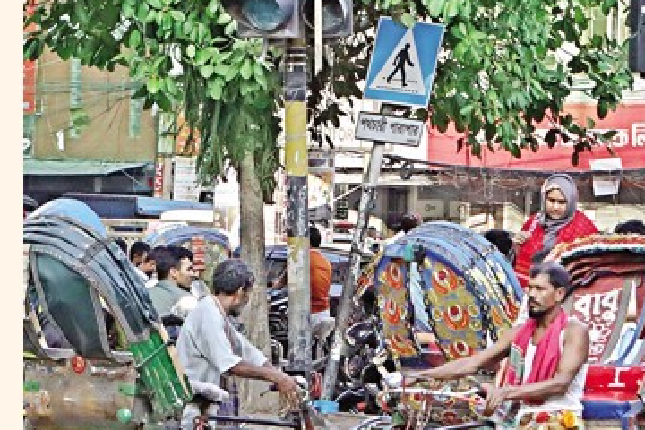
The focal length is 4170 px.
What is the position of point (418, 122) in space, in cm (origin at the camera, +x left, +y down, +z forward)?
(-44, -42, 1915)

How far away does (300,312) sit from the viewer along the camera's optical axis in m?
17.0

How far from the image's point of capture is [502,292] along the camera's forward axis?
1976cm

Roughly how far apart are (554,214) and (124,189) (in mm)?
3054

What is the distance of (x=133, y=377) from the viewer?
1553 cm

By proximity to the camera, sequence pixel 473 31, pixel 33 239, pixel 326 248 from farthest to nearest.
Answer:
1. pixel 326 248
2. pixel 473 31
3. pixel 33 239

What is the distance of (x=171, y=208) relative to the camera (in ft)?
81.0

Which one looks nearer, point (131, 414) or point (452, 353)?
point (131, 414)

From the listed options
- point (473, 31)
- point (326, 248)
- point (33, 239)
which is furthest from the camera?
point (326, 248)

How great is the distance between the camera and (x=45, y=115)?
21.4 meters

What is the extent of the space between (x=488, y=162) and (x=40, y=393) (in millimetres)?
5400

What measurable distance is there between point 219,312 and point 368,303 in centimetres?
792

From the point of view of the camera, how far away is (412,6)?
66.2ft

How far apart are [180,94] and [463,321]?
2081 mm

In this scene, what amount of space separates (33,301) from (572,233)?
4.13 meters

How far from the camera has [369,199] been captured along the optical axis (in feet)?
73.8

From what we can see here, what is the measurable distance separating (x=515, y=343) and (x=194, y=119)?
676 cm

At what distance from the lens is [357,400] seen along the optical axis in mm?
22166

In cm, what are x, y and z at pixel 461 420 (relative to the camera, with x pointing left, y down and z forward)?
(-51, 75, 1522)

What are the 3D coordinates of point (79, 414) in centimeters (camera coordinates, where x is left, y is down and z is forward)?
(91, 75, 1566)

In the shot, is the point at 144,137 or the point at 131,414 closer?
the point at 131,414

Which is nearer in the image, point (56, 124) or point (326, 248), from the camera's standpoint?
point (56, 124)

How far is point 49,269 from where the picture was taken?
15475mm
